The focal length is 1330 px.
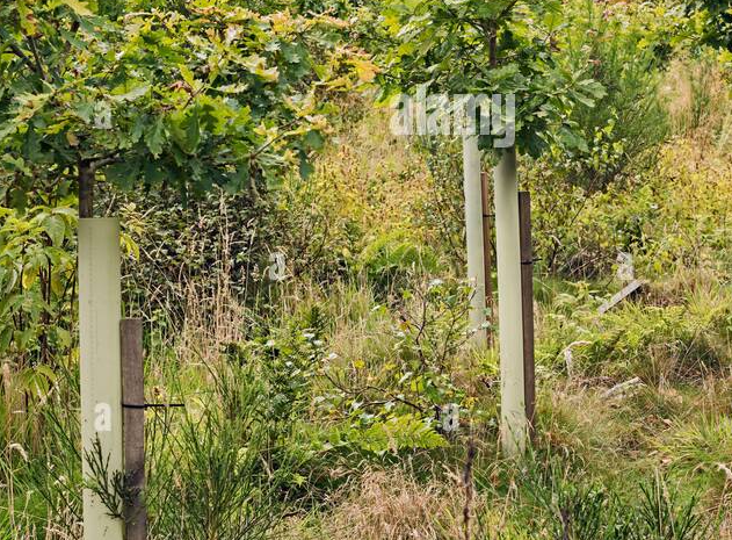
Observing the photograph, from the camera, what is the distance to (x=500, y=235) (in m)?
5.83

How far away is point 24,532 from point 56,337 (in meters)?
0.94

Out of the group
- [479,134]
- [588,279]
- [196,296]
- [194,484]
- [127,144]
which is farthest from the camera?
[588,279]

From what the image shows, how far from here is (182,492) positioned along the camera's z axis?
470 cm

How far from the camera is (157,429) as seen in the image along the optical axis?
5224mm

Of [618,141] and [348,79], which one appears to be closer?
[348,79]

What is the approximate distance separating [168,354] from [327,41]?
1.78 metres

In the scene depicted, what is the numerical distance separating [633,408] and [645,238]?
322cm

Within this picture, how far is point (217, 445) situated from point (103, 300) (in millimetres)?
1434

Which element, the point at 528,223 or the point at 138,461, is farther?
the point at 528,223

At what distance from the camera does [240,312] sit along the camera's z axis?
7173 millimetres

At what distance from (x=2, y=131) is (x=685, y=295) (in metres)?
5.54

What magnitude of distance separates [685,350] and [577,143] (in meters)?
2.18

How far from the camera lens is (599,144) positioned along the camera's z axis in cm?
1046

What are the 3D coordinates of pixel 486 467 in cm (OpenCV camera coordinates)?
(51, 83, 568)

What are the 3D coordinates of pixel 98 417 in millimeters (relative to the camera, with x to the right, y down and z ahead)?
(-780, 427, 3999)

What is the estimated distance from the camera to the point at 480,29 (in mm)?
5595

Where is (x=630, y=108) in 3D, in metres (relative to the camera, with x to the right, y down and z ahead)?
(2.22, -1.35, 11.03)

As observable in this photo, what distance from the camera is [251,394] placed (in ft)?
18.6

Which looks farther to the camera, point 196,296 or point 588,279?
point 588,279

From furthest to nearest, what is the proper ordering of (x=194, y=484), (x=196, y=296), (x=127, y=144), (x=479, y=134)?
1. (x=196, y=296)
2. (x=479, y=134)
3. (x=194, y=484)
4. (x=127, y=144)

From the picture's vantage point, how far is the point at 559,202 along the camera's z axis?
9.72m

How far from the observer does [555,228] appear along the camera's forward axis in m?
9.65
